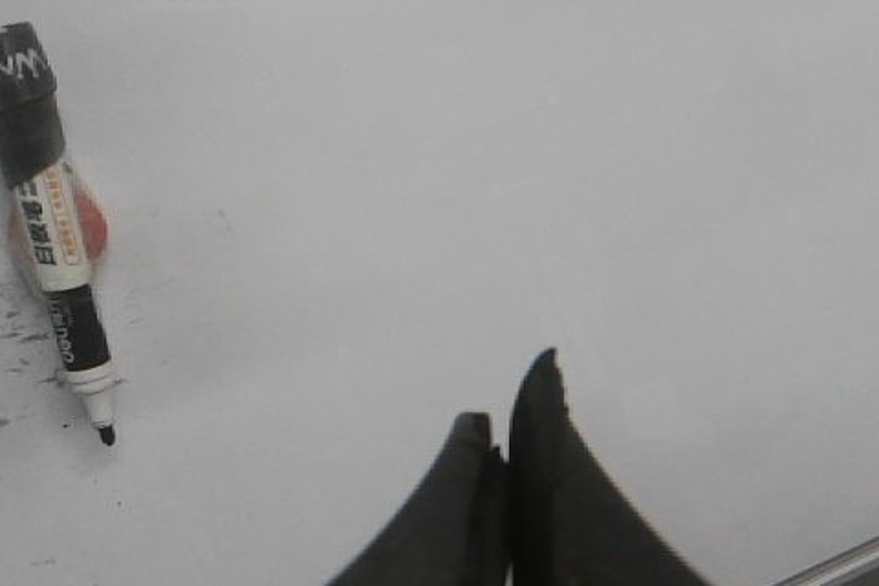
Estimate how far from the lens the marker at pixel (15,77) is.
It's roughly 26.6 centimeters from the lens.
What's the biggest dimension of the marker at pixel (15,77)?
13.7 centimeters end to end.
